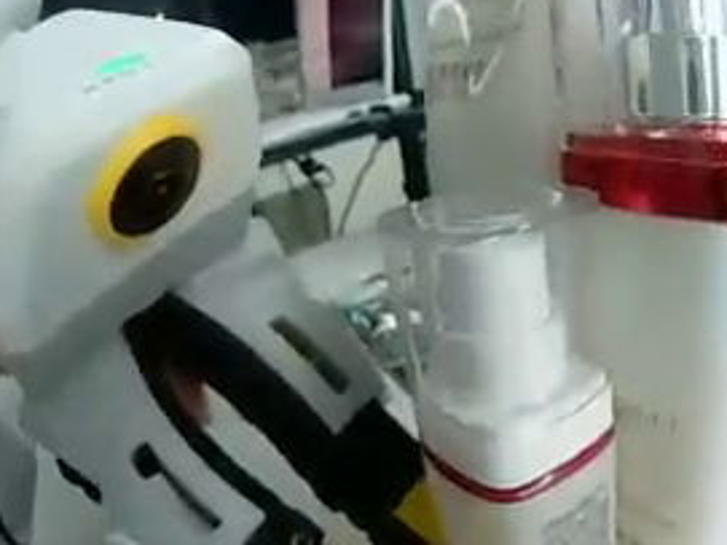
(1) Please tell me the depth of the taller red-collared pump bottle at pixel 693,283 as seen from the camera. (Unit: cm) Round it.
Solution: It's 7 centimetres away.
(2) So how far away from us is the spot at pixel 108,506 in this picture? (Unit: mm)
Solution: Approximately 114 millimetres.
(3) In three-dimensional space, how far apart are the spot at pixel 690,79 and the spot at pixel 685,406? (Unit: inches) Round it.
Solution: ~2 inches
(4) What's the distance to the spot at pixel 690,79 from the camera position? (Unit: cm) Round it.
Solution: 7 centimetres from the camera.
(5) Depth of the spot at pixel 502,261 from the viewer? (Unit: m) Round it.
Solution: 0.08 metres from the camera.
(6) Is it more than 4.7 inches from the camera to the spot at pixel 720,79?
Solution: no
